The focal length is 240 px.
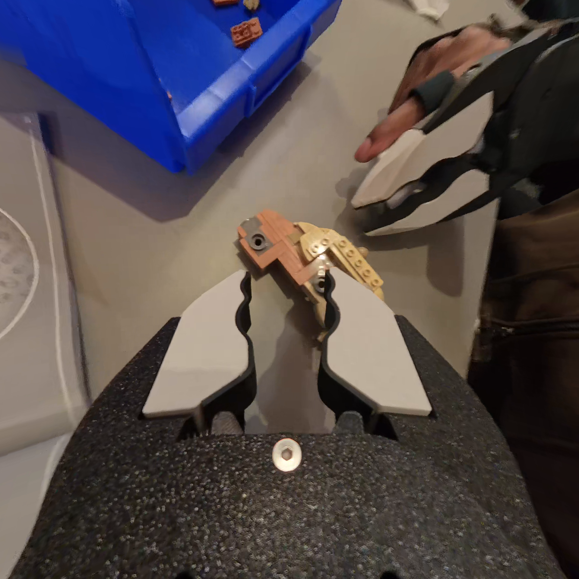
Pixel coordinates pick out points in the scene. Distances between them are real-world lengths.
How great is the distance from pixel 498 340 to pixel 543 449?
99mm

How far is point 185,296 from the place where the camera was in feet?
0.52

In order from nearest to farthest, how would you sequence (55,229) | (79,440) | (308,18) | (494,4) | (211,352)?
(79,440) < (211,352) < (55,229) < (308,18) < (494,4)

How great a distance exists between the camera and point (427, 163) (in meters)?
0.16

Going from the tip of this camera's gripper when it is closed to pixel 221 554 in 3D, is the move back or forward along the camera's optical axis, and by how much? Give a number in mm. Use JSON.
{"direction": "back", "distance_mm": 106}

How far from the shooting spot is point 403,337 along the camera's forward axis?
0.272ft

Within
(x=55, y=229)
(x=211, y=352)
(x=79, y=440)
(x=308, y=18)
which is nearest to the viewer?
(x=79, y=440)

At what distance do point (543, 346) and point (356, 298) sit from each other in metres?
0.26

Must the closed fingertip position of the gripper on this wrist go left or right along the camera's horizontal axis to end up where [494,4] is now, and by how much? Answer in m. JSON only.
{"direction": "right", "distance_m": 0.313}

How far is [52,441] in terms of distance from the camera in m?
0.12

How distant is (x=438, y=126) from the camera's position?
0.14 metres

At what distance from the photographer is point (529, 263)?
0.27 m

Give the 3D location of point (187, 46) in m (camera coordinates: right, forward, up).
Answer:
(-0.079, 0.188, 0.188)

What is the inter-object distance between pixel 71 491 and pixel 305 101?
276mm

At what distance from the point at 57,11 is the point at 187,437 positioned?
0.508 ft

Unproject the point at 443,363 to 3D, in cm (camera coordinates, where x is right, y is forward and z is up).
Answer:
(4.7, 7.4, -2.2)

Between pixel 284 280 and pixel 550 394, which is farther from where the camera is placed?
pixel 550 394

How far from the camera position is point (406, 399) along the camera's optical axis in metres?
0.06

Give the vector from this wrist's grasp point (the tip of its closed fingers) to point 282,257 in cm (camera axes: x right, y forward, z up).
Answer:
(-0.4, 1.4, 1.1)

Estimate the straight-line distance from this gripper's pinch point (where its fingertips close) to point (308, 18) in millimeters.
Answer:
178

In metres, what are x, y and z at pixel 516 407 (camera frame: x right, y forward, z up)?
(0.224, 0.239, -0.117)

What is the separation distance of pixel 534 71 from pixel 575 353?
0.23 meters

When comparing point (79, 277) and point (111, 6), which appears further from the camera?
point (79, 277)

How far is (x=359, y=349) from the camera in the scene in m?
0.08

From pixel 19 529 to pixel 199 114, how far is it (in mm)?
217

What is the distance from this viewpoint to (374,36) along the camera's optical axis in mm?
265

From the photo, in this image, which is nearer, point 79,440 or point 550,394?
point 79,440
